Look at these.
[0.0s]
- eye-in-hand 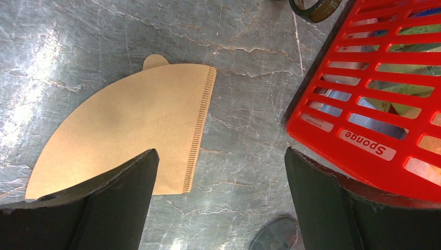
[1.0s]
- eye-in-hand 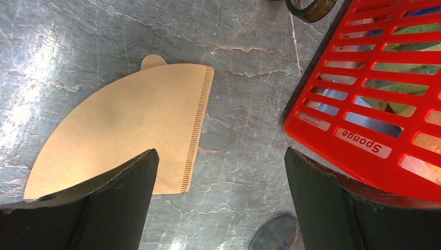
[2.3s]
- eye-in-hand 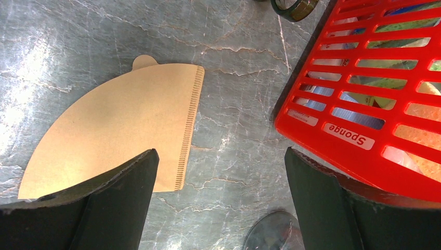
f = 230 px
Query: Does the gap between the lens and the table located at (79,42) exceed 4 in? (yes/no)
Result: yes
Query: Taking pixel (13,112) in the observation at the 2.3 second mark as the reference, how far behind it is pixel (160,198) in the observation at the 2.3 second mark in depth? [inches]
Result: Pixel (160,198) in the observation at the 2.3 second mark is 2.7 in farther back.
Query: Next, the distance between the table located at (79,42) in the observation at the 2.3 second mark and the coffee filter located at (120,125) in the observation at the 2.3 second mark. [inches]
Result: My estimate is 2.4 in.
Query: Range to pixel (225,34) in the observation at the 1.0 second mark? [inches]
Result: Approximately 7.2 in.
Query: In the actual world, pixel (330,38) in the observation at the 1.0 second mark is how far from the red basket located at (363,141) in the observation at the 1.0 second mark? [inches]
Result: Close to 5.3 in.
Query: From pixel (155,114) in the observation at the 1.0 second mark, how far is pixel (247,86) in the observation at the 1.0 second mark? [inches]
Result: ~3.4 in
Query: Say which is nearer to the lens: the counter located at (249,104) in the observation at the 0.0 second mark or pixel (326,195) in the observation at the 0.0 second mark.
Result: Pixel (326,195) in the observation at the 0.0 second mark.
